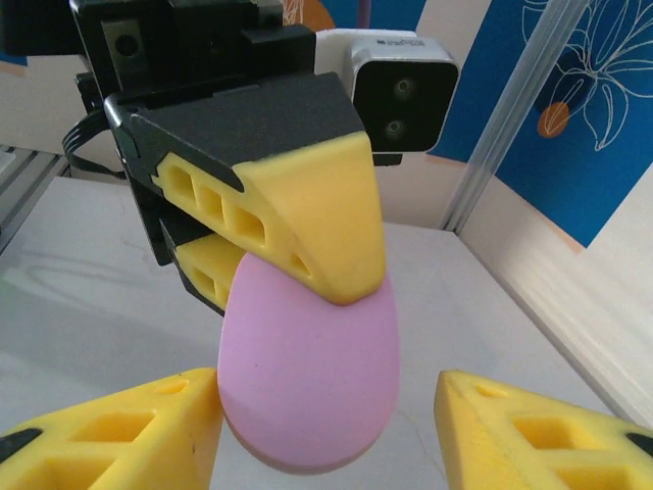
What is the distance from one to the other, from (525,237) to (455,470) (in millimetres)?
700

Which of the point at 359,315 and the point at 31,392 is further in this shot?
the point at 31,392

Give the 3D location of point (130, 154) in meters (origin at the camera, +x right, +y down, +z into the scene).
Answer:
(-0.055, -0.025, 0.113)

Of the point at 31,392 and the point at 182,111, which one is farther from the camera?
the point at 31,392

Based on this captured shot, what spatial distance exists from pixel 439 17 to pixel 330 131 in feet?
2.13

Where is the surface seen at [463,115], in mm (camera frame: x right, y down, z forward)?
(260, -236, 736)

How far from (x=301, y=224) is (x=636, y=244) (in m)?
0.61

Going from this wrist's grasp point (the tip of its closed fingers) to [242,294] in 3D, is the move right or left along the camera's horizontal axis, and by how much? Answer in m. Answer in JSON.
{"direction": "left", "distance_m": 0.020}

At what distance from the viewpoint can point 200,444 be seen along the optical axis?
0.08 meters

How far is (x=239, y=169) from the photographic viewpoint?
0.09 m

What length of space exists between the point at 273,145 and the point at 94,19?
59mm

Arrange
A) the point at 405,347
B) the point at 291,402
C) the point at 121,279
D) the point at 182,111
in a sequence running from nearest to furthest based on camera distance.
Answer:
the point at 291,402 → the point at 182,111 → the point at 121,279 → the point at 405,347

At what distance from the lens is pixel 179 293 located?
0.45m

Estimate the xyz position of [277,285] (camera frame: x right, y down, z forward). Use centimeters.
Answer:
(-1.1, 1.0, 9.4)

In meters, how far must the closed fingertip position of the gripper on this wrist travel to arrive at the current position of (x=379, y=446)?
0.32

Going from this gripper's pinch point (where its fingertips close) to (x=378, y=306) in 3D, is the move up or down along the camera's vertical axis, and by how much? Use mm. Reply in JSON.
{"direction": "up", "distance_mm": 20}

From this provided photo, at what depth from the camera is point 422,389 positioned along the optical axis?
438 mm

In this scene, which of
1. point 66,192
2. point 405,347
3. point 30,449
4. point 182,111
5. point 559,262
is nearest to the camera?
point 30,449

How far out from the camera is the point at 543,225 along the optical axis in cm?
66.6

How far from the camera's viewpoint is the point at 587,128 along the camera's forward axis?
61.1 centimetres

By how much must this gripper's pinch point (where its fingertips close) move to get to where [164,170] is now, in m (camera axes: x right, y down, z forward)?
(-0.043, -0.053, 0.011)

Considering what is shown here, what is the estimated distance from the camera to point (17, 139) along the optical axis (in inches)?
23.55

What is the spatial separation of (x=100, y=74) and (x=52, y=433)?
9.1cm

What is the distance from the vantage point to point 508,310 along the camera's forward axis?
0.63m

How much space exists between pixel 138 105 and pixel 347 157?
0.195 feet

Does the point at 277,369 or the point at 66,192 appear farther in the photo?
the point at 66,192

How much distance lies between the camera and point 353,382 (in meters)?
0.08
